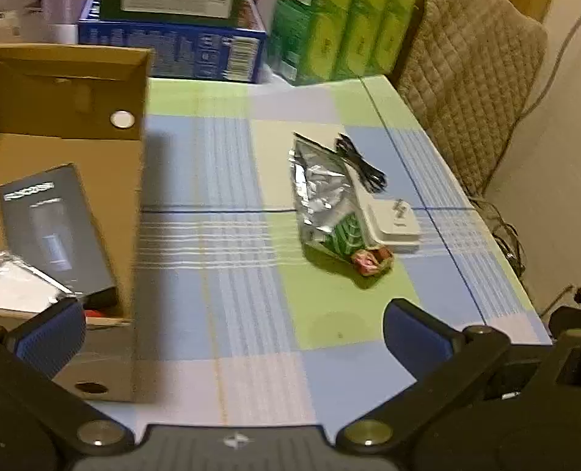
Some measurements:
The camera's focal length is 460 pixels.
Operator: Give me the depth of point [417, 212].
Robot: 58.0 cm.
Operator: How far from the camera would you say point [467, 146] is?
Robot: 107.1 cm.
Operator: distance from camera to point [333, 161]?
Robot: 54.3 cm.
Operator: What is the distance between the camera and point [305, 388]?
Robot: 38.2 cm.
Operator: What distance separates point [226, 318] from the camera?
Robot: 41.0 cm.
